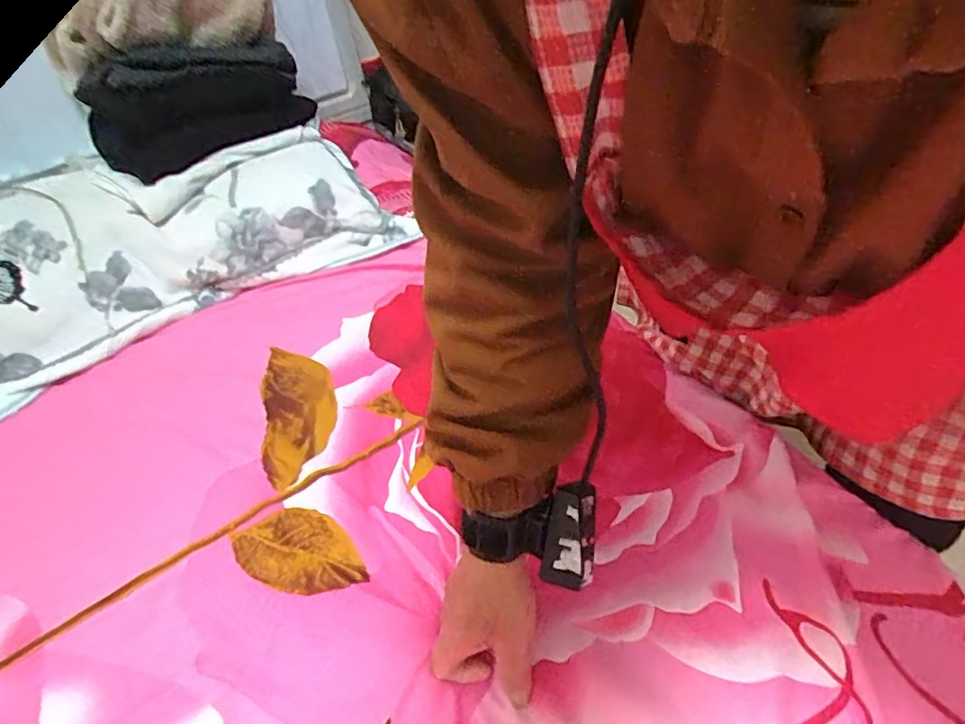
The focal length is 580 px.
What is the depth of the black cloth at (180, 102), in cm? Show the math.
Edges: (90, 137), (294, 59)
Actual size ~ 30.0 cm
Size in the image = sqrt((294 - 90)**2 + (137 - 59)**2) = 218 px
Distance from the camera = focal length * actual size / size in the image = 580 * 30.0 / 218 = 79.8 cm
